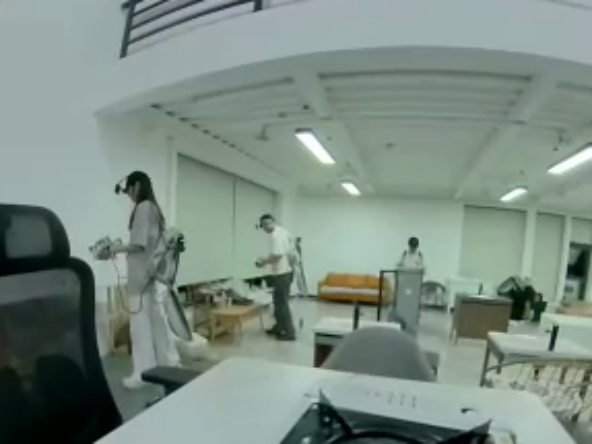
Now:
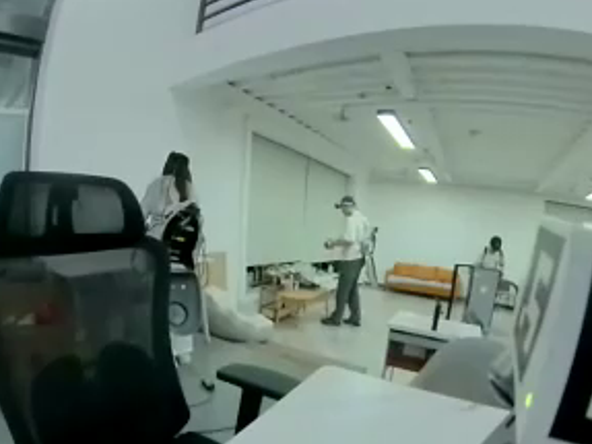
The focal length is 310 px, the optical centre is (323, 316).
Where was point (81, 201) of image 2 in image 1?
[13, 228]
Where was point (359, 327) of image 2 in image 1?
[295, 339]
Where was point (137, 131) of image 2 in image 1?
[63, 157]
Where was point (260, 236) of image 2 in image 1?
[190, 256]
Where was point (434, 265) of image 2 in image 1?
[364, 273]
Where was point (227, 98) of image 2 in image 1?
[152, 120]
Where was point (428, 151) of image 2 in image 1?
[349, 165]
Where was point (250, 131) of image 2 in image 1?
[175, 152]
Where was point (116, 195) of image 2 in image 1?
[44, 221]
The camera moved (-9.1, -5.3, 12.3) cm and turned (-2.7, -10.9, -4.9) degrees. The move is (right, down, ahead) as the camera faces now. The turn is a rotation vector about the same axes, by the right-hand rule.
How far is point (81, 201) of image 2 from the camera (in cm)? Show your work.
In image 1: (13, 228)
Lens distortion: too large to triangulate
Depth by eye ≈ 57.9 cm
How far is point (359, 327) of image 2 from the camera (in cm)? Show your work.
In image 1: (295, 339)
Lens distortion: small
Corrected for the turn = (295, 339) rotated by (2.7, 10.9, 4.9) degrees = (353, 324)
Shift in x = 353 − 359 = -6 px, too small to triangulate
Depth by eye ≈ 417.3 cm
